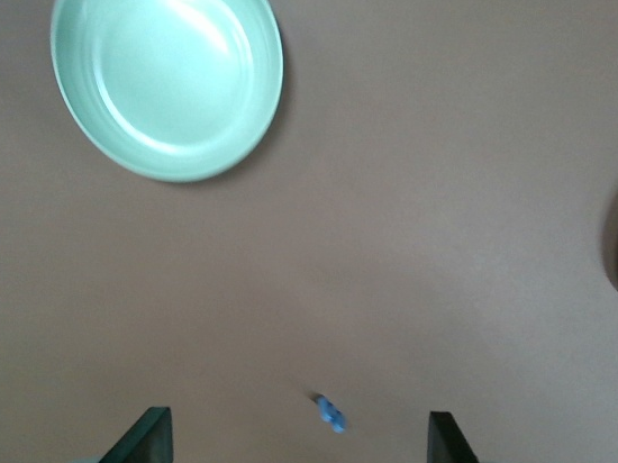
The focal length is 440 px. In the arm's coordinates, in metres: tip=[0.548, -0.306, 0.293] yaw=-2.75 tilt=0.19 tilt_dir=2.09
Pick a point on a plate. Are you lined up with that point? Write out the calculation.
Plate: pixel (169, 76)
Where the gripper would land: (310, 250)
Offset right in the picture ≈ -0.123 m
Offset up in the picture ≈ 0.168 m
Picture right, in the arm's axes = (cos(yaw), sin(yaw)) = (cos(-2.75), sin(-2.75)) = (-0.924, -0.382)
Picture up, in the arm's axes = (-sin(yaw), cos(yaw)) = (0.382, -0.924)
Move = offset right * picture right + offset up * picture up = -0.123 * (-0.924, -0.382) + 0.168 * (0.382, -0.924) = (0.178, -0.108) m
Target = tip + move = (0.548, -0.306) + (0.178, -0.108) = (0.726, -0.414) m
Length of the move = sqrt(0.178^2 + (-0.108)^2) = 0.208 m
Lined up (within 0.02 m)? 0.208 >= 0.02, so no
